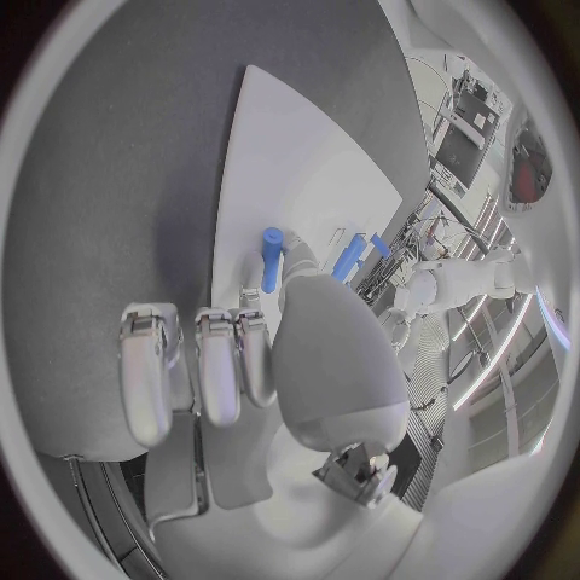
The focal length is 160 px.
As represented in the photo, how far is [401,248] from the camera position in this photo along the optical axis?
0.655 m

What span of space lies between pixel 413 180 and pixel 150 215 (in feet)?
1.563

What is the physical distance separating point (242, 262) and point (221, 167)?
6.1 centimetres

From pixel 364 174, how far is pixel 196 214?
164mm

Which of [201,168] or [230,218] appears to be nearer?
[201,168]

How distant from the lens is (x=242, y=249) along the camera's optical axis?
114mm

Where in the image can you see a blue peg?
(272, 256)

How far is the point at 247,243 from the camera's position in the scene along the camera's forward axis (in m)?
0.112

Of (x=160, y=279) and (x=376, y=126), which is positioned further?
(x=376, y=126)

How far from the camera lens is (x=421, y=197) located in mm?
467

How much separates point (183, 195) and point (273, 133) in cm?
5.4

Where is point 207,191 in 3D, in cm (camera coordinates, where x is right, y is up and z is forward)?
(-4.1, 4.2, 7.5)

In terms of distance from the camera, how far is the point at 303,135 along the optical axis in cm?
8.2

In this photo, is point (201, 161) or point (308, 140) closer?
point (201, 161)

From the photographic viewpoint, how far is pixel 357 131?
0.104m

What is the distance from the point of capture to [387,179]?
0.188 m

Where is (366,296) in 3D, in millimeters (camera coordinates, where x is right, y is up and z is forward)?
(450, -31, 825)

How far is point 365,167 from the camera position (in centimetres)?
13.9
